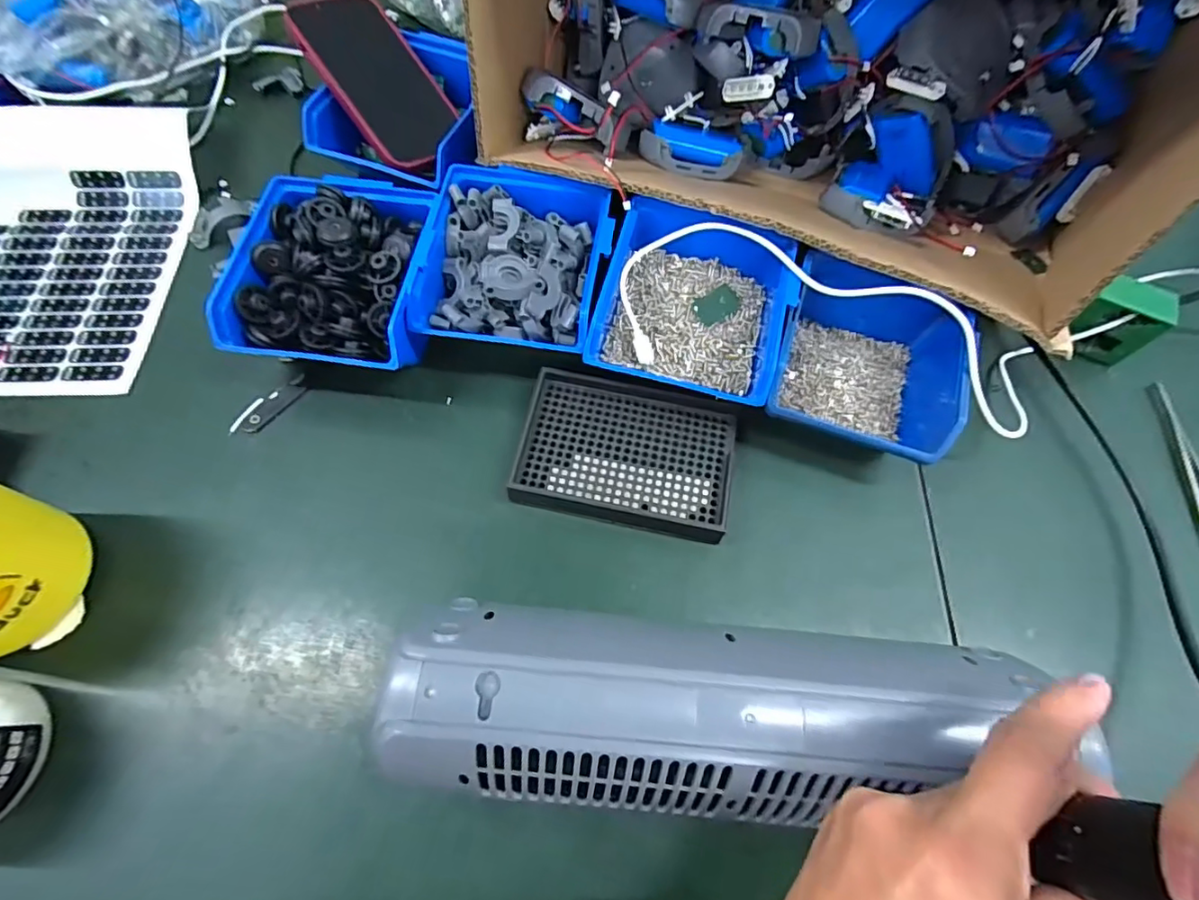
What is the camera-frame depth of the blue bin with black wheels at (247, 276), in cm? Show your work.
Edge pixels: (210, 339), (426, 339)
Physical span across the line of sight: about 14.7 cm
Span in the image = 426 - 210 = 216 px
Focal length: about 550 px
Depth = focal length * physical span / span in the image = 550 * 14.7 / 216 = 37.4 cm
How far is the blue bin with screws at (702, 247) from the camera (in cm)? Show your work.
Edge pixels: (605, 275), (783, 330)
Physical span across the line of sight: about 12.6 cm
Span in the image = sqrt((783 - 605)^2 + (330 - 275)^2) = 186 px
Depth = focal length * physical span / span in the image = 550 * 12.6 / 186 = 37.3 cm
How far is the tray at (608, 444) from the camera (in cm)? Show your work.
Edge pixels: (521, 432), (731, 477)
Physical span across the line of sight: about 14.0 cm
Span in the image = sqrt((731 - 521)^2 + (477 - 432)^2) = 215 px
Depth = focal length * physical span / span in the image = 550 * 14.0 / 215 = 35.8 cm
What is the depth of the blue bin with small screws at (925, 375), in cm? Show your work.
Edge pixels: (783, 333), (970, 394)
Physical span across the line of sight: about 13.1 cm
Span in the image = sqrt((970 - 783)^2 + (394 - 333)^2) = 197 px
Depth = focal length * physical span / span in the image = 550 * 13.1 / 197 = 36.6 cm
